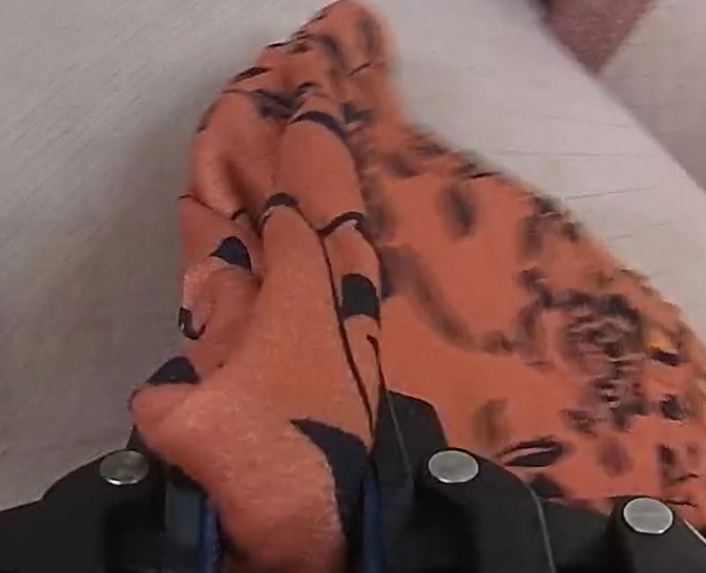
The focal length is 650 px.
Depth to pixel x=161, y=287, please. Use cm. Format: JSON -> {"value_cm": 20.2}
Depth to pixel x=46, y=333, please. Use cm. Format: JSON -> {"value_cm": 17.3}
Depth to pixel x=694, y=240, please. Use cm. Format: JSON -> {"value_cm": 50.3}
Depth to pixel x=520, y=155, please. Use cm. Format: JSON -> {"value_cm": 38.9}
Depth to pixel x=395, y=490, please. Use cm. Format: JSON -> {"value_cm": 8.8}
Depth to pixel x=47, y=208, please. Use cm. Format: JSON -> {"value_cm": 19.1}
